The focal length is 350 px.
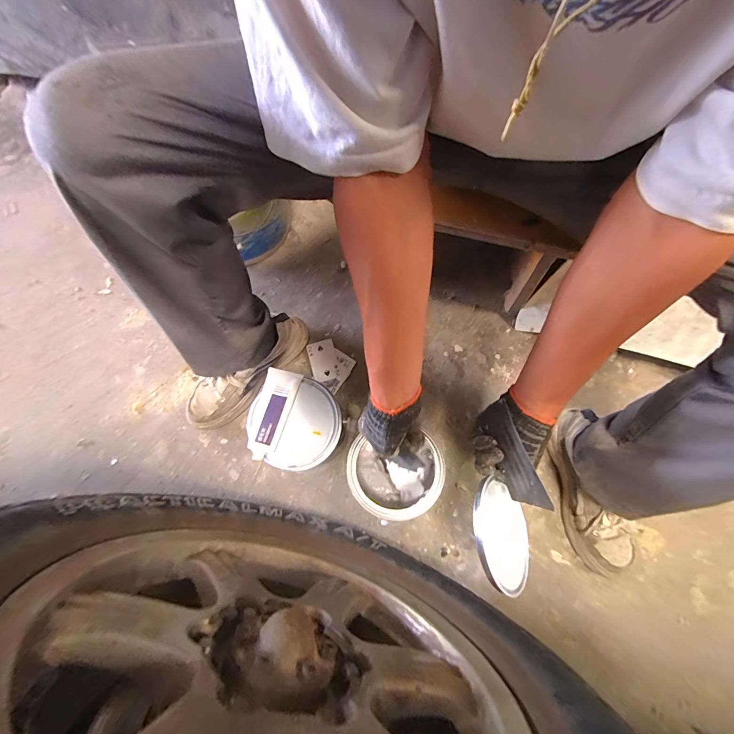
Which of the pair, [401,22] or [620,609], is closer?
[401,22]

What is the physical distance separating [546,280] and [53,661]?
2.479 ft

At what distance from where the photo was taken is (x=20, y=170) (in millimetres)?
905

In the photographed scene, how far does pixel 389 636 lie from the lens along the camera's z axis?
0.419 meters

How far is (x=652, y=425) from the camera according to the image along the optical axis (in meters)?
0.426

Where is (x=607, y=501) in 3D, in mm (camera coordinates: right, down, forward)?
(361, 202, 521)

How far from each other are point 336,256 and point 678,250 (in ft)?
2.077

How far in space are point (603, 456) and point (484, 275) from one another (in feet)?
1.400

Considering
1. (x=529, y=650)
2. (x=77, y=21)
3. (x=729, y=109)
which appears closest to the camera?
(x=729, y=109)

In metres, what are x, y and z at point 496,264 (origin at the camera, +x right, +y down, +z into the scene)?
(0.283, -0.223, 0.758)

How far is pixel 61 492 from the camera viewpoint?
65.4 cm

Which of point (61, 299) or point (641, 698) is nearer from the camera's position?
point (641, 698)

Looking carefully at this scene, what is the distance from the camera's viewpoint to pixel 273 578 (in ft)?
1.520

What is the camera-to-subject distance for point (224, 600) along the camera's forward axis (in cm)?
35.7

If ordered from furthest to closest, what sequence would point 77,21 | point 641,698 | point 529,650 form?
point 77,21
point 641,698
point 529,650

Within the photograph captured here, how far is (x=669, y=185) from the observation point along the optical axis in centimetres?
24.0

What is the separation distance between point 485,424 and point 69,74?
0.529 metres

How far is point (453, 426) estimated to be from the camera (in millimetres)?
701

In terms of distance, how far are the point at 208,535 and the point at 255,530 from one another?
0.080 metres

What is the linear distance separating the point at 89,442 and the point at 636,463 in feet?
3.057

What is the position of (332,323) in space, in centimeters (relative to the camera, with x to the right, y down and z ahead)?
(-7.5, -9.4, 75.7)

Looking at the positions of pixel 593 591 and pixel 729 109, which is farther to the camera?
pixel 593 591

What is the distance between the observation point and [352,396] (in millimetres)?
717
